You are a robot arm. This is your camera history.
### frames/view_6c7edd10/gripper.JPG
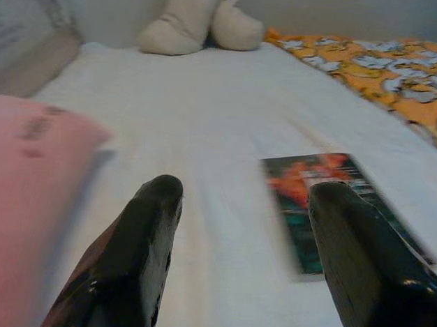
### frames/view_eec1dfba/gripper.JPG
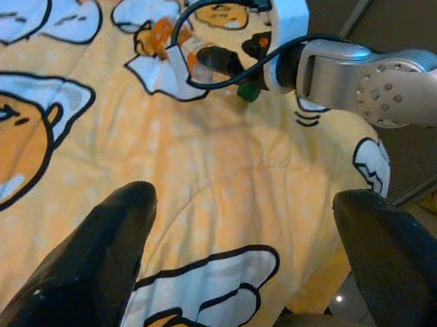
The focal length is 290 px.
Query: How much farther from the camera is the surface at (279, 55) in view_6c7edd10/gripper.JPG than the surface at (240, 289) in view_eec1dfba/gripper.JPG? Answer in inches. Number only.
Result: 31.6
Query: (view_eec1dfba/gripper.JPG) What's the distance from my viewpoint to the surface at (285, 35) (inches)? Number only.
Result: 11.0
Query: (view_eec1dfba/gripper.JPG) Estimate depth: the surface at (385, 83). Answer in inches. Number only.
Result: 8.9
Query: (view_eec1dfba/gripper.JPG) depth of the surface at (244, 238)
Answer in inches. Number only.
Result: 10.8
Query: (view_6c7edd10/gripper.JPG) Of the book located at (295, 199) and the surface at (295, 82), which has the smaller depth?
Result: book located at (295, 199)
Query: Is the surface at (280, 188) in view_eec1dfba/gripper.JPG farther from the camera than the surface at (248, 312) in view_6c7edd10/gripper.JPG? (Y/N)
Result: Y
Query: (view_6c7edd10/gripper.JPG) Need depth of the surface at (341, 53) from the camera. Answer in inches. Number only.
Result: 42.1
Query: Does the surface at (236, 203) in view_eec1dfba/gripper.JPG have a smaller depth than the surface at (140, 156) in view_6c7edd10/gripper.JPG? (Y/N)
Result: Y
